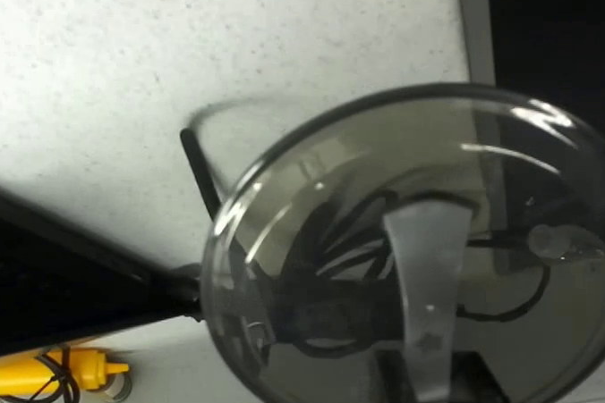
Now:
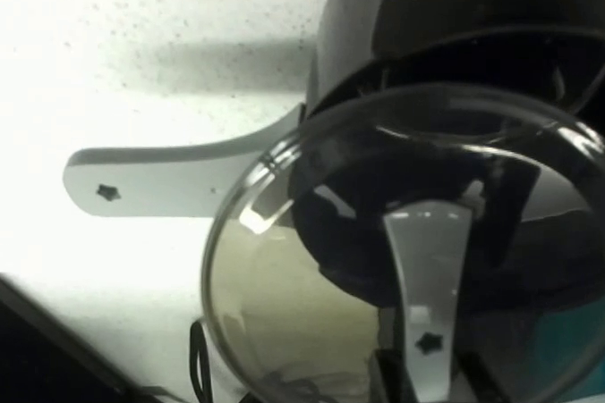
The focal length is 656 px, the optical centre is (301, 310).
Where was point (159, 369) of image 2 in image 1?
[189, 237]
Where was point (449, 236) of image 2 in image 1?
moved
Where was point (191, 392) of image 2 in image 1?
hidden
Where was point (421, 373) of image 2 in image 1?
moved
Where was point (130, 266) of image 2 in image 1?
[49, 56]
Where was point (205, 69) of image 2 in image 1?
out of view
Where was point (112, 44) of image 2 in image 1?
out of view
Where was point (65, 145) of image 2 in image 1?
out of view
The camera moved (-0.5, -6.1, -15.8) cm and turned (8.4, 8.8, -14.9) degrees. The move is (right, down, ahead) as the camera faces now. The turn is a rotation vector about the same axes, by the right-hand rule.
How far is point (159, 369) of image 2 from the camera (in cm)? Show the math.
Match in image 1: (189, 237)
Lens distortion: small
With the camera's turn undone = (189, 237) rotated by (-8.4, -8.8, 14.9) degrees = (95, 291)
Parallax in y = 291 - 369 = -78 px
Pixels from centre = 291 - 310 = -19 px
Depth = (focal length * move down - pixels from centre * move ahead) / parallax = (656 * (-6.1) - (-19) * (-15.8)) / (-78) = (-4001.6 - 300.2) / (-78) = -4301.8 / (-78) = 55.2 cm
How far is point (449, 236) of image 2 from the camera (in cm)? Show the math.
Match in image 1: it moved, so can't triangulate
Depth ~ 16.0 cm
